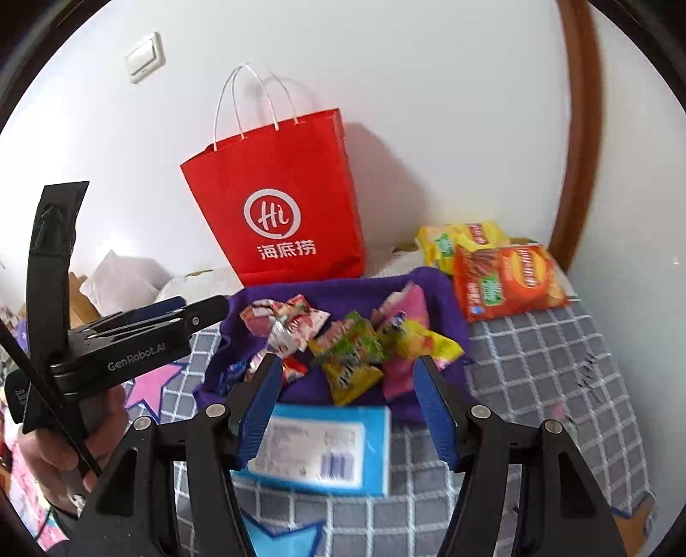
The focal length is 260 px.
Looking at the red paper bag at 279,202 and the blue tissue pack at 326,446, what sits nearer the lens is the blue tissue pack.
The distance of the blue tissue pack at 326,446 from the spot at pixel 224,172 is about 0.349 m.
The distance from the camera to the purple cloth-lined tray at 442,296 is 0.350 m.
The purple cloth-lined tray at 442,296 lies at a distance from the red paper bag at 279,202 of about 0.258 m.
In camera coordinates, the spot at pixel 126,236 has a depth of 0.500 m.
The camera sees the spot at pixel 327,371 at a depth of 0.296 m.
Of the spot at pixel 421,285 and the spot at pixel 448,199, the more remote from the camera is the spot at pixel 448,199.
